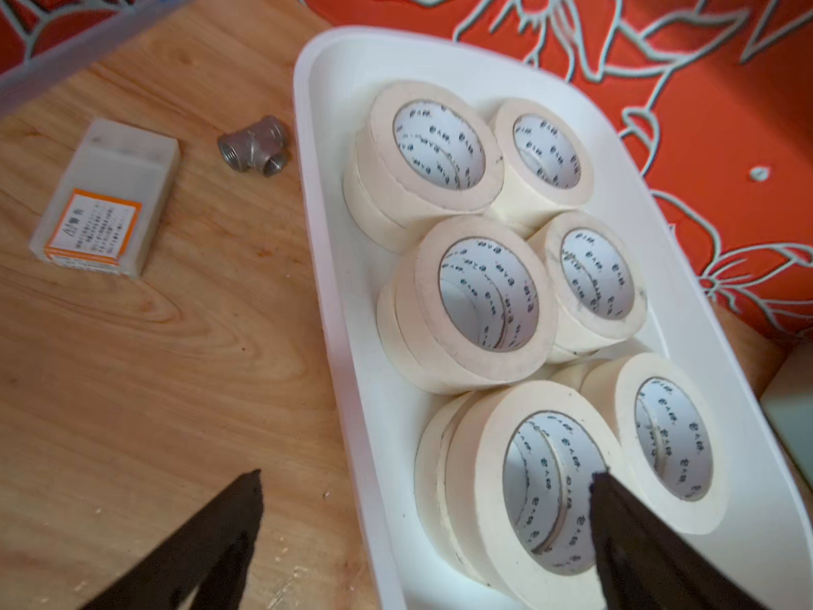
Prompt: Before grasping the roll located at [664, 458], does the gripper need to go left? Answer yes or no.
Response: No

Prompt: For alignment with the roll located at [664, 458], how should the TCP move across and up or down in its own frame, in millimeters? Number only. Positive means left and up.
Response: [-199, -148]

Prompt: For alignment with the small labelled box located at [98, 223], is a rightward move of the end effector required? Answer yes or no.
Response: No

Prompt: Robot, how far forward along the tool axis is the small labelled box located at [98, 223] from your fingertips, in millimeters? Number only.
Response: 141

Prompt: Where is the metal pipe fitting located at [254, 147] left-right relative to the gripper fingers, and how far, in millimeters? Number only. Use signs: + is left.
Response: +127

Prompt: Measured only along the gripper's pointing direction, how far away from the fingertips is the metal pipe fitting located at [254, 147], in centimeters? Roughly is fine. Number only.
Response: 22

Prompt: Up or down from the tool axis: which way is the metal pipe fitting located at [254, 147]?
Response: up

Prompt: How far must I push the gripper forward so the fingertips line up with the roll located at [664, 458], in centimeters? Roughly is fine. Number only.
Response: 13

